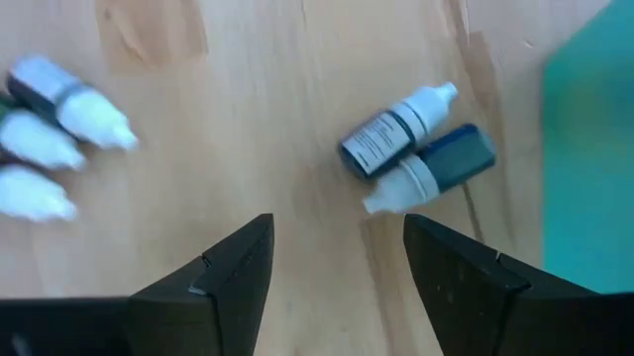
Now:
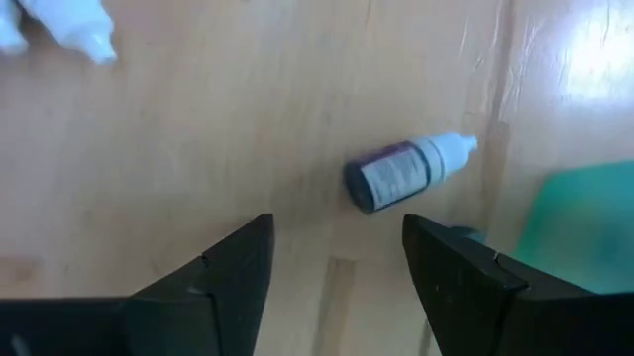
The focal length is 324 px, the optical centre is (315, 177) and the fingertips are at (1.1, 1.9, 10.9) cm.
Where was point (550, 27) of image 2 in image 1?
out of view
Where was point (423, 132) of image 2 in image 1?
[398, 82]
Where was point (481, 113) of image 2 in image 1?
[447, 37]
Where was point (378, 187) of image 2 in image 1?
[364, 156]
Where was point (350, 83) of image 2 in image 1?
[312, 68]
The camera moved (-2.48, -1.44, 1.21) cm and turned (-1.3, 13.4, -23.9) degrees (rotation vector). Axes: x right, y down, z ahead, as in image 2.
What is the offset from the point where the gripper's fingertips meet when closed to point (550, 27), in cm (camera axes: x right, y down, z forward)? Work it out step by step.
In image 1: out of view, so can't triangulate
Estimated depth ≈ 13.4 cm
Right of the camera ≈ 9.9 cm
Down from the camera ≈ -6.3 cm
From the fingertips = (right, down, depth) - fingertips = (9.9, -6.3, 13.4) - (1.1, 1.9, 10.9) = (8.8, -8.2, 2.5) cm
Would closing now pinch that exact spot? no
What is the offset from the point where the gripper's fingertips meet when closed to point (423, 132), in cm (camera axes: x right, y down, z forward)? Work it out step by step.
In image 1: (398, 82)
Lens distortion: small
With the camera's turn undone = (398, 82) rotated by (1.3, -13.4, 23.9) degrees = (354, 104)
Parallax in x = 354 - 423 = -69 px
Pixels from centre = 354 - 315 = 39 px
Depth = (focal length × move right - pixels from centre × move ahead) / parallax = (324 × (-2.48) - 39 × 1.21) / (-69) = (-803.52 - 47.19) / (-69) = -850.71 / (-69) = 12.3 cm
Right of the camera = (x - centre x) × depth / focal length = (423 - 315) × 12.3 / 324 = 4.1 cm
Down from the camera = (y - centre y) × depth / focal length = (132 - 177) × 12.3 / 324 = -1.7 cm
From the fingertips = (right, down, depth) - fingertips = (4.1, -1.7, 12.3) - (1.1, 1.9, 10.9) = (3.0, -3.6, 1.4) cm
Would closing now pinch that exact spot? no
